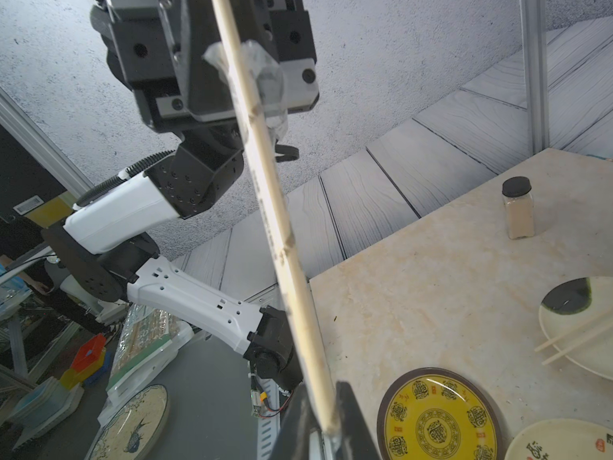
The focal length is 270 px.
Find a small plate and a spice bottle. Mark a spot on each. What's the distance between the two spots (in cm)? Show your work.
Small plate: pixel (562, 437), depth ≈ 29.2 cm
Spice bottle: pixel (517, 187), depth ≈ 47.1 cm
Difference in the image plane ≈ 29.3 cm
Depth difference = 47.1 - 29.2 = 17.9 cm
Total distance = √(difference in the image plane² + depth difference²) = √(29.3² + 17.9²) = 34.3 cm
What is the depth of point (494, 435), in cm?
31.4
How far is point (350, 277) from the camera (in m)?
0.644
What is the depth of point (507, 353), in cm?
38.1
